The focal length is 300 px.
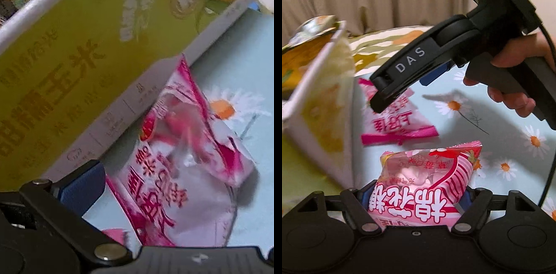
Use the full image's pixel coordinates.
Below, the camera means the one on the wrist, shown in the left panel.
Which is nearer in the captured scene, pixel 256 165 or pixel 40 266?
pixel 40 266

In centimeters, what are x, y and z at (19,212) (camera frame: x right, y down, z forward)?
(-3.7, 2.4, 8.8)

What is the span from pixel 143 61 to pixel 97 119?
1.86 inches

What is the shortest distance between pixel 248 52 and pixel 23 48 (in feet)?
0.57

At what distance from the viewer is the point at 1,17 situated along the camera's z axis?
197 millimetres

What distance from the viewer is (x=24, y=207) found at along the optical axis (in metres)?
0.09

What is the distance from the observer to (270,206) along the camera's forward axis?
16.5 centimetres

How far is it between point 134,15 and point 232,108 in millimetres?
96

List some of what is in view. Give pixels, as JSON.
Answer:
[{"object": "pink packet", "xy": [190, 163]}]

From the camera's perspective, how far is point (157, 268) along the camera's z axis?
5.8 centimetres

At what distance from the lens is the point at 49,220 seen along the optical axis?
0.08m

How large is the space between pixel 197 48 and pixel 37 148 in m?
0.14

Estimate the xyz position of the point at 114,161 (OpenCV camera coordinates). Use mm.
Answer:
(-17, 18, 224)

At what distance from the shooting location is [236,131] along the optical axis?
7.76 inches

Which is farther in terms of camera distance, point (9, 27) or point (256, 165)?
point (256, 165)

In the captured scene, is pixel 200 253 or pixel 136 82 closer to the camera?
pixel 200 253

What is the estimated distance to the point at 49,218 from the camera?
0.08 meters

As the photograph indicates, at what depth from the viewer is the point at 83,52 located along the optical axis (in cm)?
15.9
